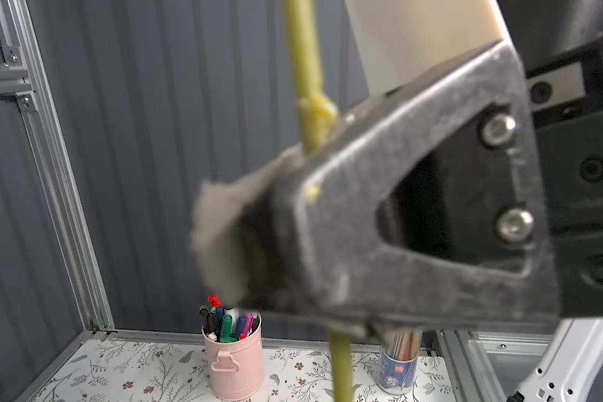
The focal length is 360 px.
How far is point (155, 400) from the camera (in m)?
0.591
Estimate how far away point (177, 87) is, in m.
0.590
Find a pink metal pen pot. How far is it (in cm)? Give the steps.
Position in the image: (233, 360)
Edge pixels: (208, 369), (262, 360)
Size in the image = sqrt((262 - 208)^2 + (369 - 360)^2) = 55 px
True size: about 8.4 cm
Distance from the camera = focal length * true size / size in the image = 360 * 8.4 / 55 = 55.0 cm
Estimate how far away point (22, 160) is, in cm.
58.8
